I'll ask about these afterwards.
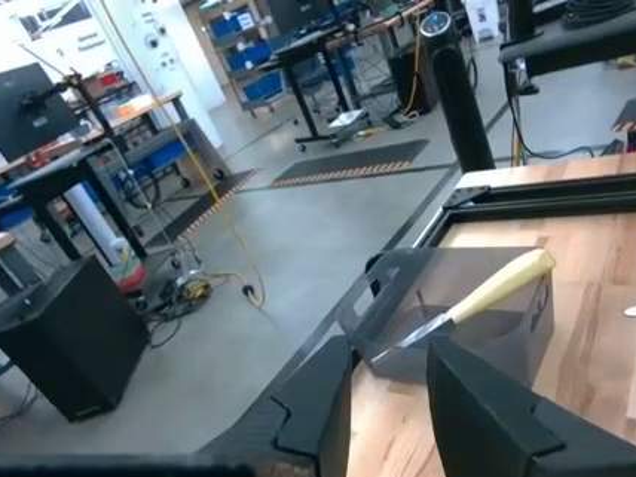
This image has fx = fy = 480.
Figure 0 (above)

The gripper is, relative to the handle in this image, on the left.
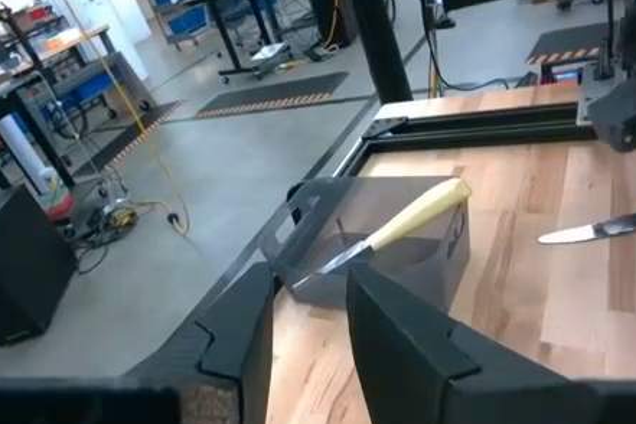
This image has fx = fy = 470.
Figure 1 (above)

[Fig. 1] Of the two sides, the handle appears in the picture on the right.
